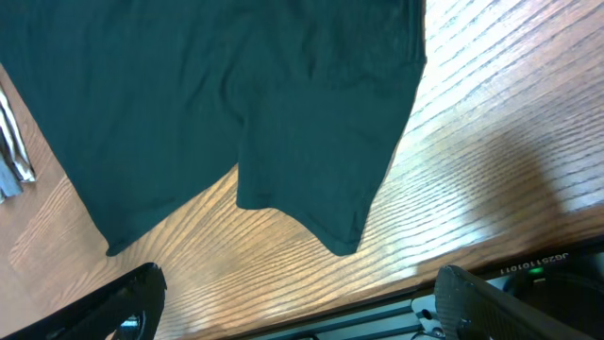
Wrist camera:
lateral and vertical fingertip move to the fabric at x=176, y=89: 14.6 centimeters to the left, 0.7 centimeters up
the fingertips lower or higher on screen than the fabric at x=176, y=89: lower
